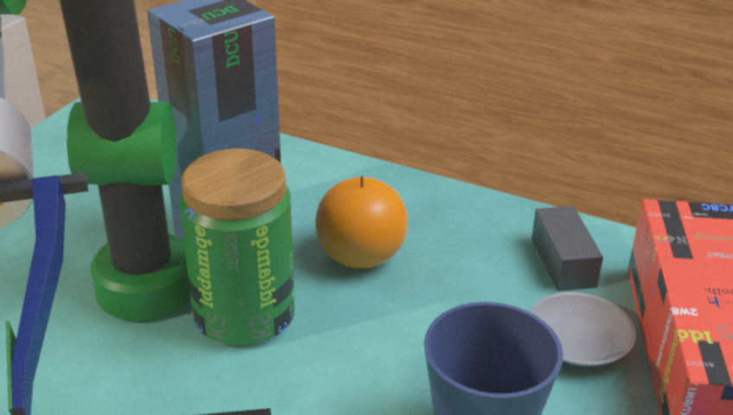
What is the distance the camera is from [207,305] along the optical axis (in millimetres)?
683

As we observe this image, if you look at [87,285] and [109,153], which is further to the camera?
[87,285]

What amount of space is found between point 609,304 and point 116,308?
369 mm

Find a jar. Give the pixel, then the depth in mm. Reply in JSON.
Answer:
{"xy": [239, 245], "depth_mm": 645}

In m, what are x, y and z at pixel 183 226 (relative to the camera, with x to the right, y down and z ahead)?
(-0.126, 0.013, 0.663)

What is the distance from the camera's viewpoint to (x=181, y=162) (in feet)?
2.453

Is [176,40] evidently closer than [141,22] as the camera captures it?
Yes

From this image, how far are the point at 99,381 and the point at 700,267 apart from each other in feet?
1.405

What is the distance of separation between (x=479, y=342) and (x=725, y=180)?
633mm

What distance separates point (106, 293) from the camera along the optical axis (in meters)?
0.711

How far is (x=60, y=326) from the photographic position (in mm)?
719

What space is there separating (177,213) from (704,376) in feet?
1.404

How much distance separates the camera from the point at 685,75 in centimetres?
109.8

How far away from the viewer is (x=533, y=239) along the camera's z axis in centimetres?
81.0

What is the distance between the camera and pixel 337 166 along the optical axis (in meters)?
0.907

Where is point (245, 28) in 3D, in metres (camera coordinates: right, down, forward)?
(-0.086, -0.127, 0.682)

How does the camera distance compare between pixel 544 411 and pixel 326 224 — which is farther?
pixel 326 224

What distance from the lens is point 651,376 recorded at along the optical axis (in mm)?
680
